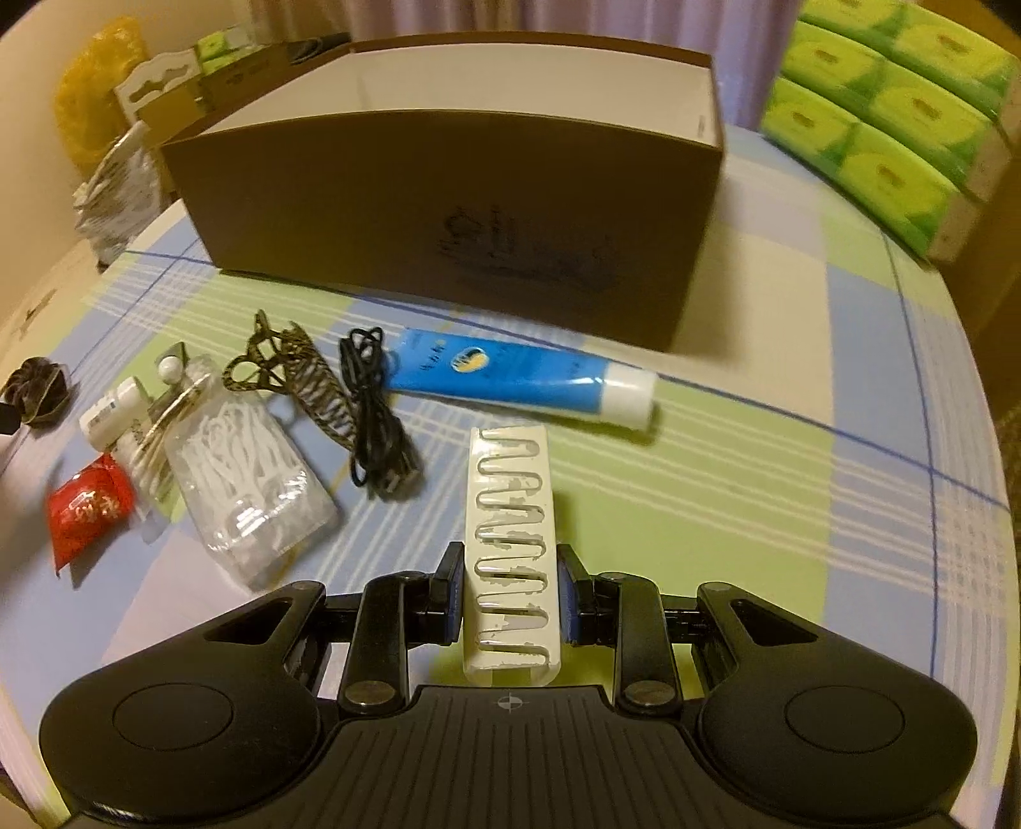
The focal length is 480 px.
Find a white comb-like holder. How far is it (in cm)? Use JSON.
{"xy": [512, 600], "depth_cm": 12.0}
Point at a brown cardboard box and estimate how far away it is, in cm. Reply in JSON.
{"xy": [536, 176], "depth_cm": 18.0}
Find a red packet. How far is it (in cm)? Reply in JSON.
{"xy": [108, 493], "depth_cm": 18.2}
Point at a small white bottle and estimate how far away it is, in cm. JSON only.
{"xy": [126, 404], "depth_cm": 21.4}
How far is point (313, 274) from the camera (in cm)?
28.3
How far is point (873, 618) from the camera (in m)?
0.159
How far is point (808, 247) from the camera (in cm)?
30.5
